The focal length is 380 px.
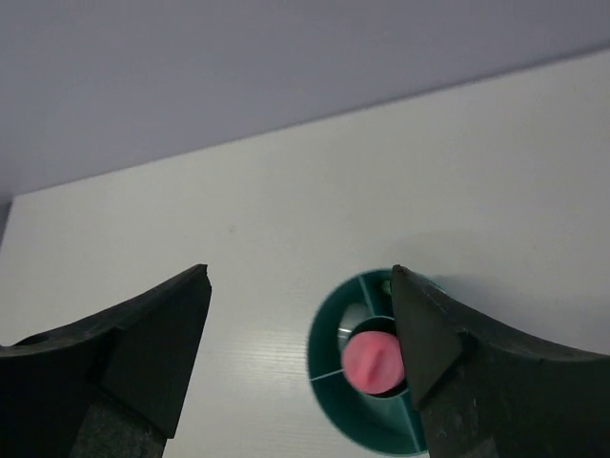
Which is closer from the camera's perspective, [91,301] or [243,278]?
[243,278]

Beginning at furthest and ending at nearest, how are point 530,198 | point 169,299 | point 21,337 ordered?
point 21,337 → point 530,198 → point 169,299

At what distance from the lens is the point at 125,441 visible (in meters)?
0.085

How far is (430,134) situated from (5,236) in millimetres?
874

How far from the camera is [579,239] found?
1.207ft

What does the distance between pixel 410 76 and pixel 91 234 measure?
23.52 inches

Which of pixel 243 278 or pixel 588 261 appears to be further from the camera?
pixel 243 278

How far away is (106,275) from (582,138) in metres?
0.698

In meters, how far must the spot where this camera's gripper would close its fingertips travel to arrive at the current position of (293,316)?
0.330

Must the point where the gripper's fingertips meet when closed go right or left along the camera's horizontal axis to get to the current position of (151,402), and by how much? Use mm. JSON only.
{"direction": "left", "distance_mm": 37}

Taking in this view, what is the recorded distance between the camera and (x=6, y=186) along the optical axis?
77.6 centimetres

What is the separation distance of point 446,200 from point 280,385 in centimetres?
29.2

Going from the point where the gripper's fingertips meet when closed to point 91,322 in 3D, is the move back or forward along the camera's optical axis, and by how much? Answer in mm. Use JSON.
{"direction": "back", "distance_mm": 61}

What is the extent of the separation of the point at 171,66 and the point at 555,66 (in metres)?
0.456

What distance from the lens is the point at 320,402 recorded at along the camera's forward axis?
32.5 cm

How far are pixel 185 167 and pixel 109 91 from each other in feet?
0.544

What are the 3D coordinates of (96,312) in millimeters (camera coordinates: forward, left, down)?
(606, 354, 141)

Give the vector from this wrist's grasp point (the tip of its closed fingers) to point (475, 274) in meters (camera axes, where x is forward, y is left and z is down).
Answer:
(0.248, -0.178, 0.032)

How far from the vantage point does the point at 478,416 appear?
0.069 meters

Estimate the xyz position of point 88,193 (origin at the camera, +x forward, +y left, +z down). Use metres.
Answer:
(0.715, 0.434, -0.064)

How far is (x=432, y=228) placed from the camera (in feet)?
1.410

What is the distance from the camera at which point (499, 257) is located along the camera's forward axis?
392 millimetres

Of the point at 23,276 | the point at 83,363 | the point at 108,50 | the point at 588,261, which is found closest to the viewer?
the point at 83,363

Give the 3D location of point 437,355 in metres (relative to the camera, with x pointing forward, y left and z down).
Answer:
(0.092, -0.031, 0.032)

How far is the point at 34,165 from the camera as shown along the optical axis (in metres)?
0.690

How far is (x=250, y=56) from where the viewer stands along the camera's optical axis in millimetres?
439

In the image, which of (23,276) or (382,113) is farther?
(23,276)
